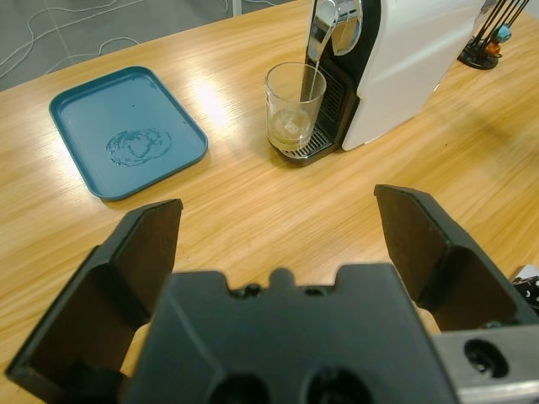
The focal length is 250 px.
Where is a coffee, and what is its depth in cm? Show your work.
Location: (290, 135)
Opposite edges: (268, 129), (311, 129)
Span in the image = 311 - 268 = 43 px
Real span ≈ 5.8 cm
Depth = focal length · real span / span in the image = 250 · 5.8 / 43 = 33.7 cm
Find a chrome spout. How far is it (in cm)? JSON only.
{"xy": [324, 34], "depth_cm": 24.6}
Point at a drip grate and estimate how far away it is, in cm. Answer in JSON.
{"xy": [313, 147], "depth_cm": 36.4}
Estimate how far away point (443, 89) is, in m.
0.481
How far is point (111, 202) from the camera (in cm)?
32.9
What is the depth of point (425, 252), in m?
0.083
